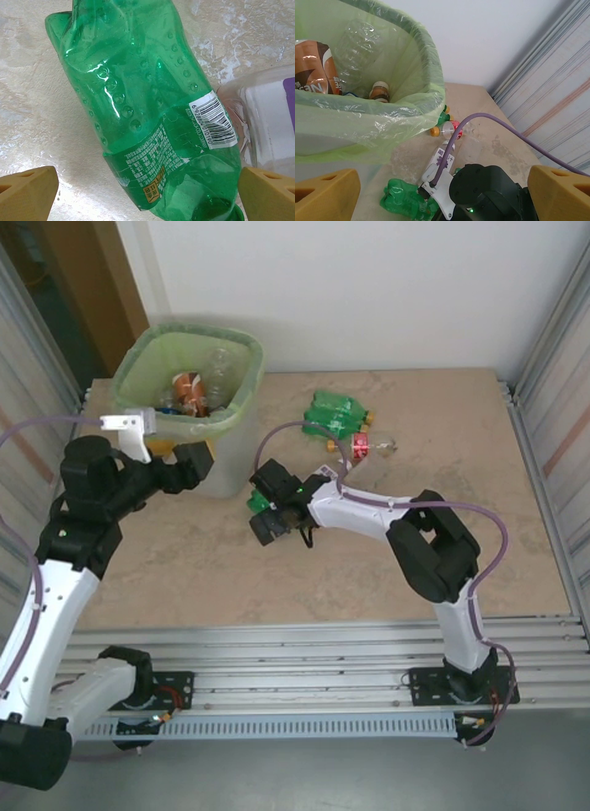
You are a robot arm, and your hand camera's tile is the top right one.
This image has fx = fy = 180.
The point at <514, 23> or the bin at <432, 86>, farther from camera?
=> point at <514, 23>
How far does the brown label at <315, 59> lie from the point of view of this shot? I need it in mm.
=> 243
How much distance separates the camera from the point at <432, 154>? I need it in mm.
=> 520
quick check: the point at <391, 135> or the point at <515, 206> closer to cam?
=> point at <391, 135>
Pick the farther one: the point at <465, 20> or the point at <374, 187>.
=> point at <465, 20>
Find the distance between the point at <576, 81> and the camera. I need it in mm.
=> 706
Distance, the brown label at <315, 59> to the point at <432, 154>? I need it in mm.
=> 371
